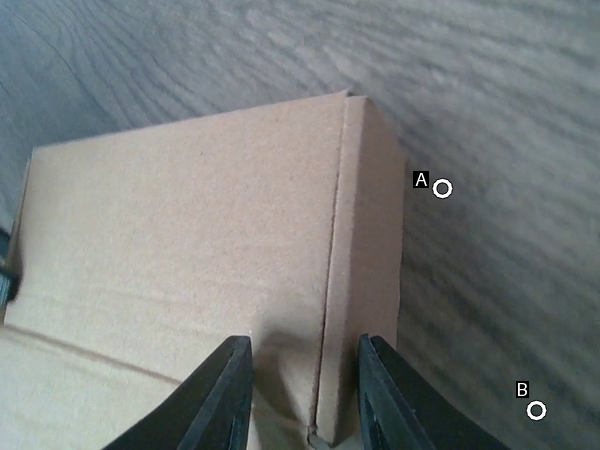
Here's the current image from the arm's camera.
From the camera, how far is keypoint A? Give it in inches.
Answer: 5.3 inches
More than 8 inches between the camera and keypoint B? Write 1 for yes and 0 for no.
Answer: 0
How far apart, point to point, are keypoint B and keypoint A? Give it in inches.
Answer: 3.0 inches
